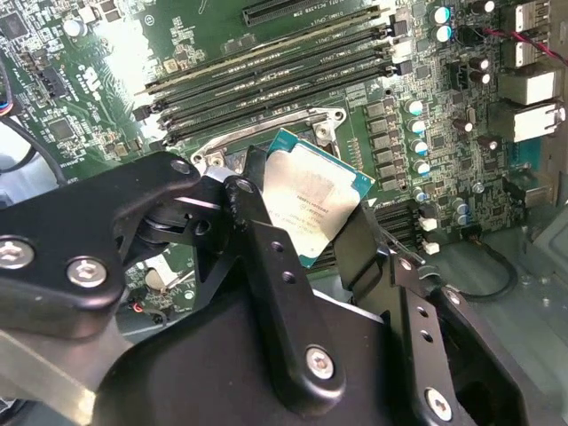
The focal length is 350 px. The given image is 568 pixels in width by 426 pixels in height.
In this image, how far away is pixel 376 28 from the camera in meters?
0.193

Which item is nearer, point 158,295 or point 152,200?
point 152,200

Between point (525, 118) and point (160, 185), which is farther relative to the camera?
point (525, 118)

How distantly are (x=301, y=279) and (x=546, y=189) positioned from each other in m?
0.214

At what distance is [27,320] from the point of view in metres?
0.054

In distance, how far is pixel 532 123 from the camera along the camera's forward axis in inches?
7.64

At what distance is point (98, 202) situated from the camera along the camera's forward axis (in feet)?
0.246

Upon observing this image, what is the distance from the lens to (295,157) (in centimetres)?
13.9

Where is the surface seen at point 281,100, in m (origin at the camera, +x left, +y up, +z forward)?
(0.001, 0.067, 0.213)

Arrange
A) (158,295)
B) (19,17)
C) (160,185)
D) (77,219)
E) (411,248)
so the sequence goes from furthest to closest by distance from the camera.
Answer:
1. (158,295)
2. (411,248)
3. (19,17)
4. (160,185)
5. (77,219)

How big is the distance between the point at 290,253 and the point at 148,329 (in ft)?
0.815

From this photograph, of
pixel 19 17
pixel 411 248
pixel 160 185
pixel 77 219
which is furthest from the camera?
pixel 411 248

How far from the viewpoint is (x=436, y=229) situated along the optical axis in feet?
0.789

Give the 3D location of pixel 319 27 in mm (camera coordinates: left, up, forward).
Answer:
(-20, 103, 195)

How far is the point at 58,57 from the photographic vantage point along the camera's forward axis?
20.1 centimetres

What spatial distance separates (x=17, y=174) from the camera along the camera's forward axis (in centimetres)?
24.8

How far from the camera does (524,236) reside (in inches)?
9.35

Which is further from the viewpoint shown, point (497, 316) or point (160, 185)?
point (497, 316)

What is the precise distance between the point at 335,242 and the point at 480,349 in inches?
2.72

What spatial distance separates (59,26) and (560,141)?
0.955 ft

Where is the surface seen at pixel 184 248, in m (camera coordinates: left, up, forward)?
(0.074, -0.028, 0.263)

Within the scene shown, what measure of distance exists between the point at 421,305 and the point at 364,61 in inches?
6.13
